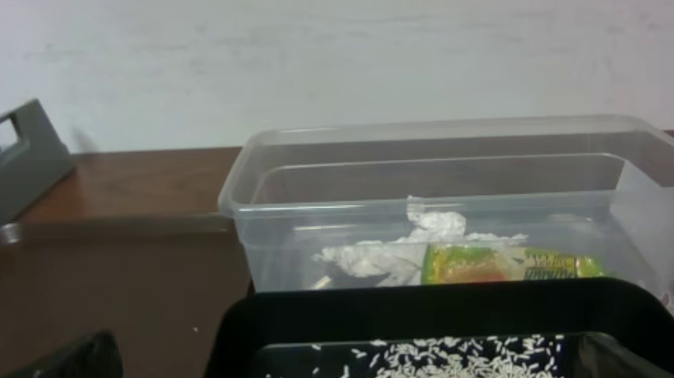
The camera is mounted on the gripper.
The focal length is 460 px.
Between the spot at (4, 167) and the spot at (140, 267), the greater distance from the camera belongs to the spot at (4, 167).
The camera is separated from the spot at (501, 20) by 53.4 cm.
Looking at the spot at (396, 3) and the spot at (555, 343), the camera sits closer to the spot at (555, 343).
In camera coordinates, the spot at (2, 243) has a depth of 45.3 cm.
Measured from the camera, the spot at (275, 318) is 30.7 cm away.
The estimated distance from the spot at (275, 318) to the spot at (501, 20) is 43.2 cm.
